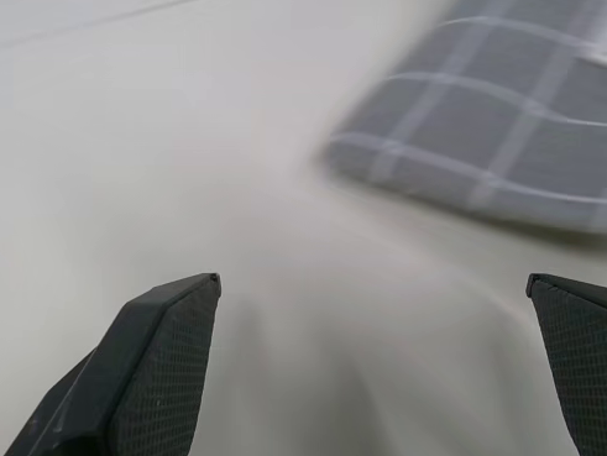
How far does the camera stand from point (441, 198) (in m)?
0.17

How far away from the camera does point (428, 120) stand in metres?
0.19

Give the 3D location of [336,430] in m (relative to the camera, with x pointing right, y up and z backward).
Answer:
(0.008, -0.048, -0.112)

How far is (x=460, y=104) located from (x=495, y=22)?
7.7cm

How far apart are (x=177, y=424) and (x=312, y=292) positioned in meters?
0.07

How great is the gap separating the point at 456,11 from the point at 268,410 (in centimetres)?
22.9

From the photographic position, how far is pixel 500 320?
129mm

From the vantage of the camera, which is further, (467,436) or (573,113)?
(573,113)

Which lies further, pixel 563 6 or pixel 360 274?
pixel 563 6

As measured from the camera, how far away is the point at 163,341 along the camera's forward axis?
0.238ft

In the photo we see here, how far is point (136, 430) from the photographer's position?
6.3 cm

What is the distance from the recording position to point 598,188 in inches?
6.46

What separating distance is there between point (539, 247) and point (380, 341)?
62mm

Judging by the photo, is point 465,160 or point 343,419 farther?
point 465,160

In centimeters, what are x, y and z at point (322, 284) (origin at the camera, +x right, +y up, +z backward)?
(0.5, -1.7, -14.3)

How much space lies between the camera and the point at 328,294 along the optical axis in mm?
140

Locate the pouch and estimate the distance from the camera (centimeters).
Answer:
[553, 111], 19.5 centimeters

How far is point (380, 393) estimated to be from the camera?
0.389 ft
